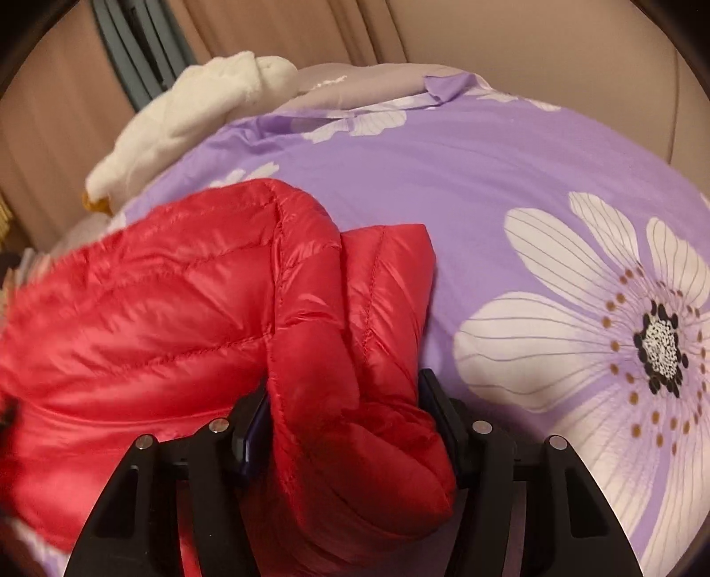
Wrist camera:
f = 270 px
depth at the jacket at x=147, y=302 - 10.9 cm.
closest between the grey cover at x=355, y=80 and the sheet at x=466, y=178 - The sheet.
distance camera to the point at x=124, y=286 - 11.5 cm.
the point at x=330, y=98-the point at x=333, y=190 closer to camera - The point at x=333, y=190.
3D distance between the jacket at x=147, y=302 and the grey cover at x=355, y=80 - 51.2 cm.
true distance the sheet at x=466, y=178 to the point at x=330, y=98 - 32.9 cm.
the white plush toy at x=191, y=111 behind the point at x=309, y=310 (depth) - 23.2 cm.
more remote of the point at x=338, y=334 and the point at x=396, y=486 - The point at x=338, y=334.
